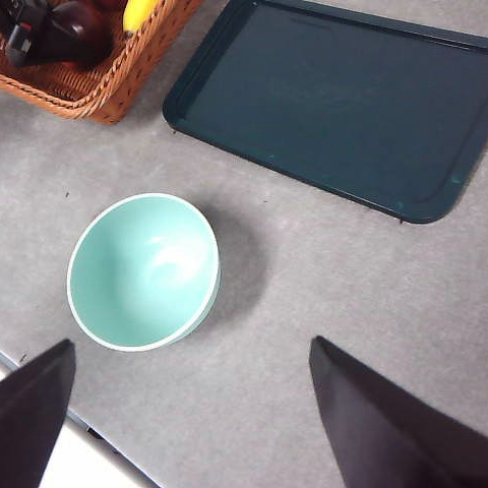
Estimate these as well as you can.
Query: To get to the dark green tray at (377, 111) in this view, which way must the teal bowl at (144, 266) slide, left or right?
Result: Right.
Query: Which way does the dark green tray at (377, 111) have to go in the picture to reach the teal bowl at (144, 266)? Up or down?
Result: Down.
